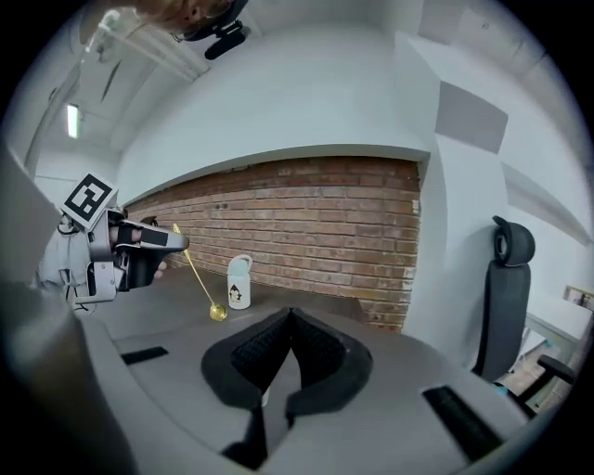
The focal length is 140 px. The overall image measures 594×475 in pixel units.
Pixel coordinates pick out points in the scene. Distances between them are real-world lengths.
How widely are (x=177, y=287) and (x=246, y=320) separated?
454 mm

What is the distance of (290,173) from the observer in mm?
683

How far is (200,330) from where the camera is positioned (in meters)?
0.33

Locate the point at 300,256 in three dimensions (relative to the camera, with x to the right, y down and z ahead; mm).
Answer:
(21, 85, 683)

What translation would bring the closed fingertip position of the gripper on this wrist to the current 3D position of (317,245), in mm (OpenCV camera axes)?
(110, -24, 551)

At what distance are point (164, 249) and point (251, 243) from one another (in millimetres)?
606

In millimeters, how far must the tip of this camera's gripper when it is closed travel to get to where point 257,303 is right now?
496

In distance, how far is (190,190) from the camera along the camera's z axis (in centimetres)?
91.7

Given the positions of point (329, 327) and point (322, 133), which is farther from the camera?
point (322, 133)

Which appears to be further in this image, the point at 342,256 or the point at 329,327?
the point at 342,256

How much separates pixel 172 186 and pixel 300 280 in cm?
136.4

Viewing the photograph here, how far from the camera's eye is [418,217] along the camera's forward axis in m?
0.52

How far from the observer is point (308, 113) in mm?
506

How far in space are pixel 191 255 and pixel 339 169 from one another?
114.6cm

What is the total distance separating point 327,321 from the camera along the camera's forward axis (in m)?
0.43

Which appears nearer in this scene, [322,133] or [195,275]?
[322,133]

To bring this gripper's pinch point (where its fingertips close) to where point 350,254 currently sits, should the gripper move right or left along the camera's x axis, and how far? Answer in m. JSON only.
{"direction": "right", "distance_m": 0.255}

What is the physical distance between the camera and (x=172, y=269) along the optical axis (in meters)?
0.78

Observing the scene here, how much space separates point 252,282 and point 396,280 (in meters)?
0.73

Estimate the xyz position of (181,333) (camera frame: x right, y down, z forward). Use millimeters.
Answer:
(-338, 279, 299)

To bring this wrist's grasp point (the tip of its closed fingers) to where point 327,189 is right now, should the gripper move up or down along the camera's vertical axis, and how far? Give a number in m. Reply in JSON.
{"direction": "up", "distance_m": 0.288}

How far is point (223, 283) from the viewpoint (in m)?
0.69

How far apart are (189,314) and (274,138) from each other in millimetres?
793

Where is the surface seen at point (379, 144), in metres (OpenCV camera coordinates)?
(0.321, -0.367, 0.435)

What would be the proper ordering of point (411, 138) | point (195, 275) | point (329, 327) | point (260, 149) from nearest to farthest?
point (329, 327), point (411, 138), point (260, 149), point (195, 275)

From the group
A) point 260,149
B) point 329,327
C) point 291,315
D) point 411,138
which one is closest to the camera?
point 329,327

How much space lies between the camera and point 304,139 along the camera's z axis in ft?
1.70
